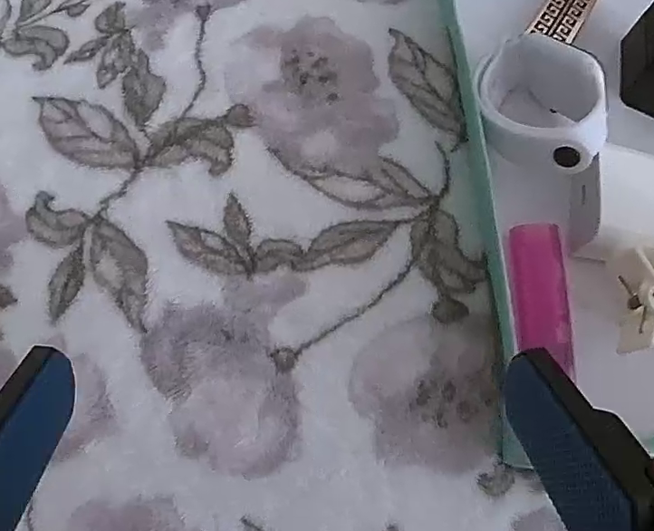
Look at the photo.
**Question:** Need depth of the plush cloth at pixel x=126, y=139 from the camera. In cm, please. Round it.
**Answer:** Roughly 21 centimetres.

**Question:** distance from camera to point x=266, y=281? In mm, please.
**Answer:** It's roughly 196 millimetres from the lens.

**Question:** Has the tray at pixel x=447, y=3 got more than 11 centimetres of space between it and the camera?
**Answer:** Yep.

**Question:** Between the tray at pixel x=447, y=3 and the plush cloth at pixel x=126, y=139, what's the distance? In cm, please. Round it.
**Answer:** Estimated: 14 centimetres.

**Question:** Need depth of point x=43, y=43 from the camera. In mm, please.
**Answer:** Roughly 216 millimetres from the viewpoint.

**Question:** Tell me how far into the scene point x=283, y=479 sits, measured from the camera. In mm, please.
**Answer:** Depth: 178 millimetres.

